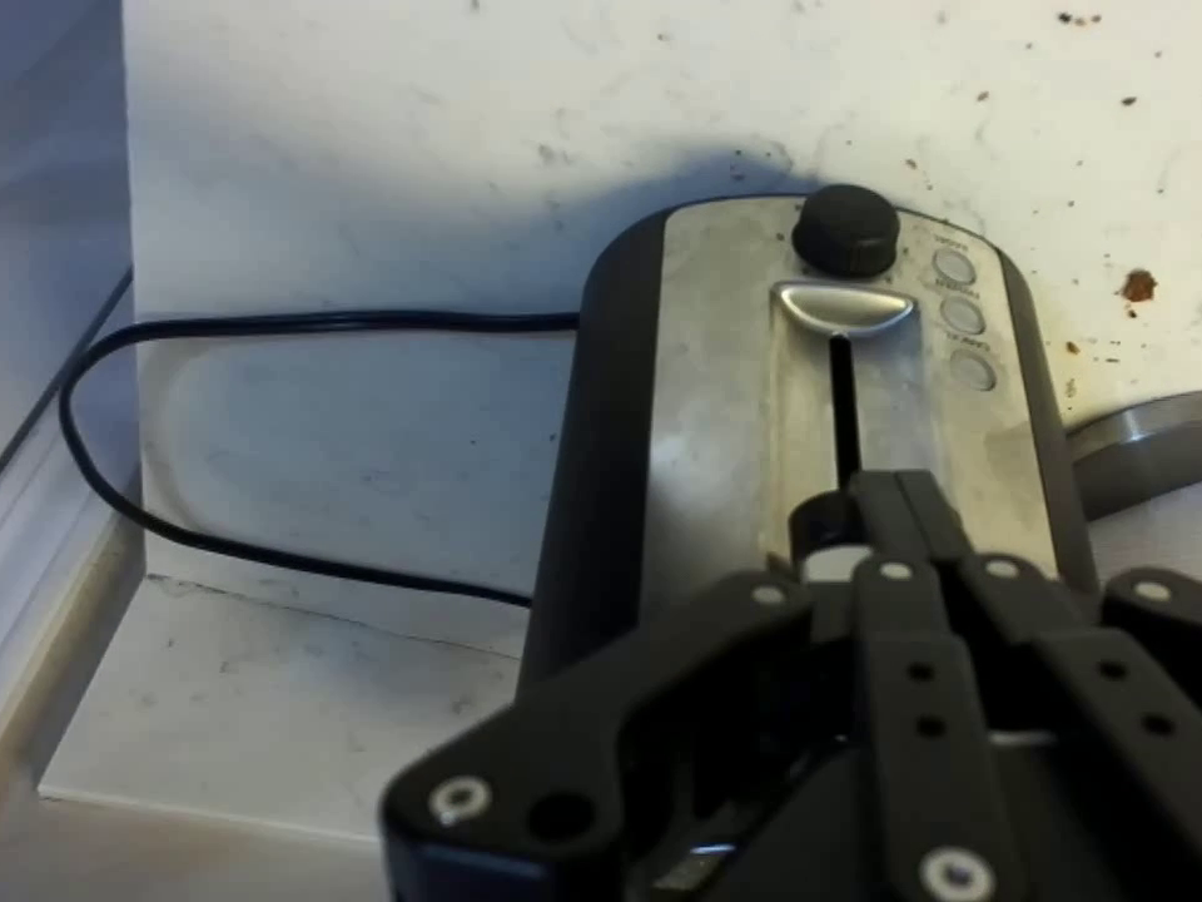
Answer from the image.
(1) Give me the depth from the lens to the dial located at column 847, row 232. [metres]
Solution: 0.234 metres
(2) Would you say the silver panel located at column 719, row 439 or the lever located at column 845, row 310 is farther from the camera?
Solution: the lever
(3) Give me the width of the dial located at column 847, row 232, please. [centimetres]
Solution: 2.7 centimetres
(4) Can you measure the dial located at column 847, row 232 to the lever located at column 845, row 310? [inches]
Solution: 0.8 inches
